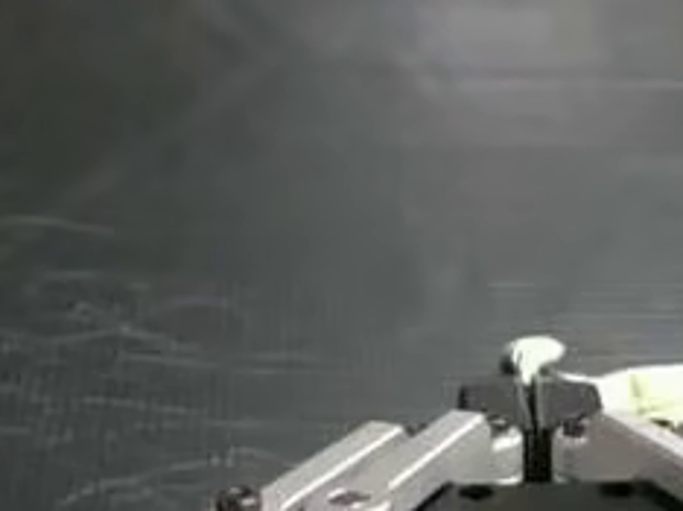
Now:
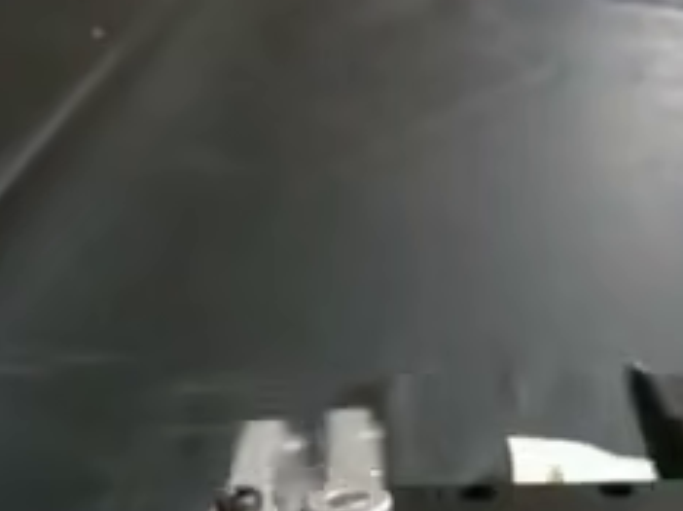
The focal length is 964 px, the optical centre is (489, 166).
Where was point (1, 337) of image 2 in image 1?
out of view
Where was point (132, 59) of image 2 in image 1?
out of view
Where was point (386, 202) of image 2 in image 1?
out of view
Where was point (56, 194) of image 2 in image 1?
out of view
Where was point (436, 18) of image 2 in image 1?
out of view
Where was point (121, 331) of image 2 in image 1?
out of view
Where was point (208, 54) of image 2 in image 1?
out of view
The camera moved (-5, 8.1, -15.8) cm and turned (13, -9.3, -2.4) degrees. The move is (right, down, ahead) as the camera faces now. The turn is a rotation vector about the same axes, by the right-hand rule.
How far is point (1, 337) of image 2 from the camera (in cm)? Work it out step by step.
Match in image 1: out of view, so can't triangulate
Depth ≈ 27.4 cm
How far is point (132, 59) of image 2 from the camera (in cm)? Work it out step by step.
Match in image 1: out of view, so can't triangulate
Depth ≈ 42.2 cm
